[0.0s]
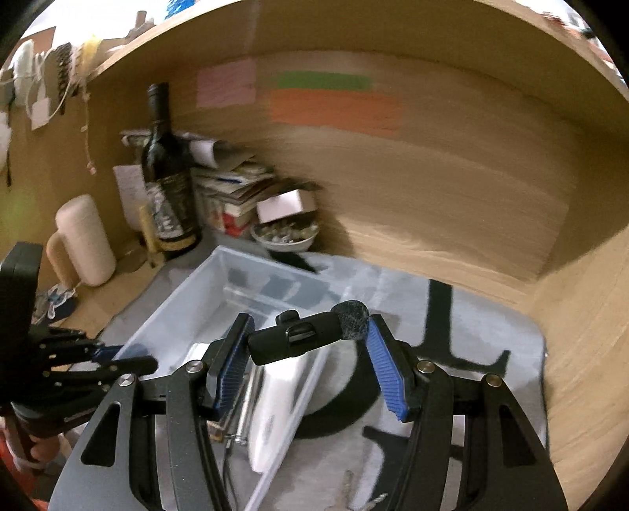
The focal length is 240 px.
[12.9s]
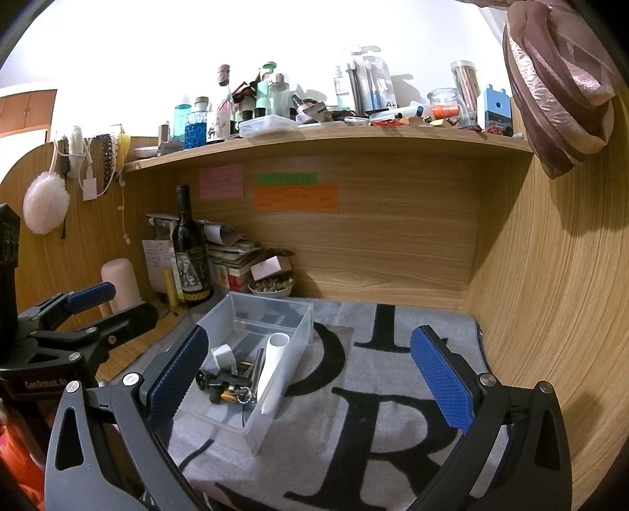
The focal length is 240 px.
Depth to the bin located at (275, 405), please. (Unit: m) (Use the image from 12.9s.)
0.270m
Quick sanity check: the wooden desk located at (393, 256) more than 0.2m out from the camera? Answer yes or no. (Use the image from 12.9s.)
yes
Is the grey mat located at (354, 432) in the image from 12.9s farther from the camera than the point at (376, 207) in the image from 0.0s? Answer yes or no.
no
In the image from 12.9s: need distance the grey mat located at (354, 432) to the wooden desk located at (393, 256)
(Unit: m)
0.383m
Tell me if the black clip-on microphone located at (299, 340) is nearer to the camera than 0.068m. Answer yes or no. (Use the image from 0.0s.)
no
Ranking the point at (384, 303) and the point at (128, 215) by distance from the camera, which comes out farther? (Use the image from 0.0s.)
the point at (128, 215)
